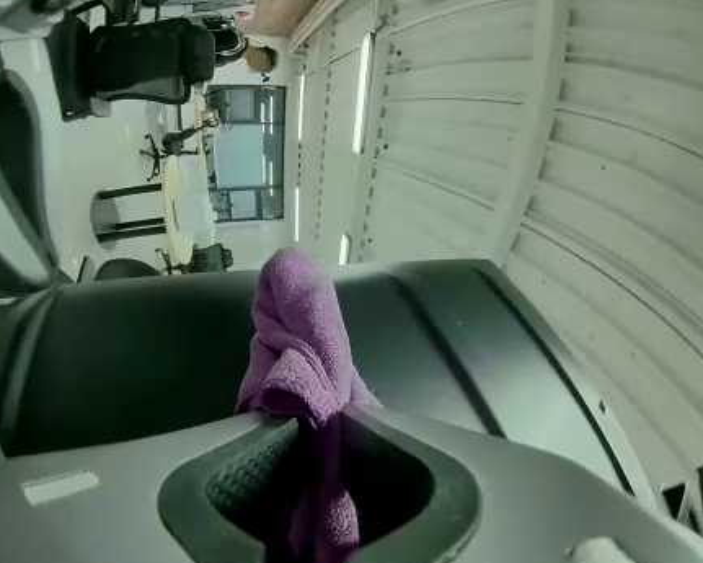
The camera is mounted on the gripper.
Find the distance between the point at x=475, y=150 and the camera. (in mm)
About 1618 mm from the camera.

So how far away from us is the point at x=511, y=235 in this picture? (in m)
Approximately 1.427 m.

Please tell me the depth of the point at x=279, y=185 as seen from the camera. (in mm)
That's 5157 mm.

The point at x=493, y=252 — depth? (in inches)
The point at x=493, y=252 sits about 56.9 in away.

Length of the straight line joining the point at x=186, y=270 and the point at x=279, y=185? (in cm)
The distance is about 285.6 cm.

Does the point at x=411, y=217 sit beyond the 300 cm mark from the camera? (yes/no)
no

